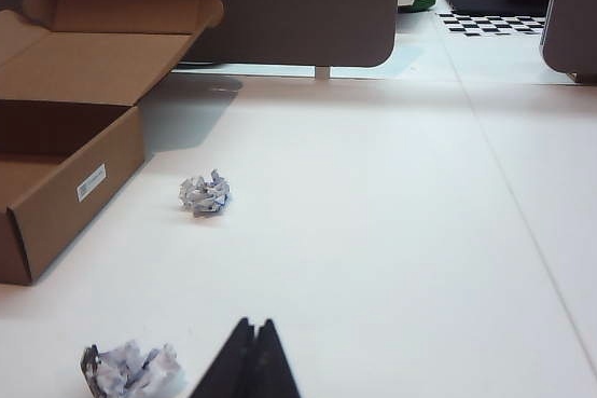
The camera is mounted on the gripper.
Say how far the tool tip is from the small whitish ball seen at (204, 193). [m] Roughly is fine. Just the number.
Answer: 0.32
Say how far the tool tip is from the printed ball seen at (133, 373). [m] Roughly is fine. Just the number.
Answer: 0.20
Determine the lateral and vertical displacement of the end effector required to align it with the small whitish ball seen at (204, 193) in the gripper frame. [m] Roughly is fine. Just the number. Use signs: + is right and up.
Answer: (-0.08, -0.16)
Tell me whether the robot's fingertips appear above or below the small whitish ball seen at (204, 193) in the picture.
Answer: below
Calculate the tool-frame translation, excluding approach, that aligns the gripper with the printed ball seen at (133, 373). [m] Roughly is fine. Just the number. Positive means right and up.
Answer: (-0.08, -0.16)
